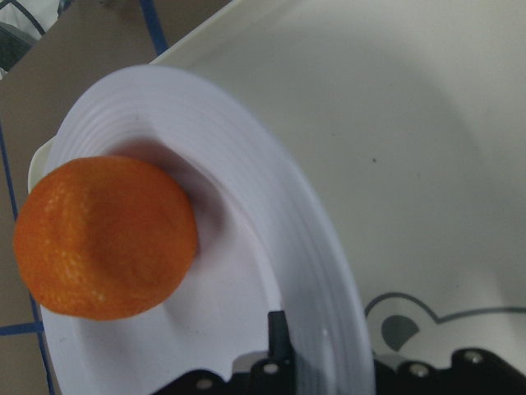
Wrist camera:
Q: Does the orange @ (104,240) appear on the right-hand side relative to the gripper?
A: No.
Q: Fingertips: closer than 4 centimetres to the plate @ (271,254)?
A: No.
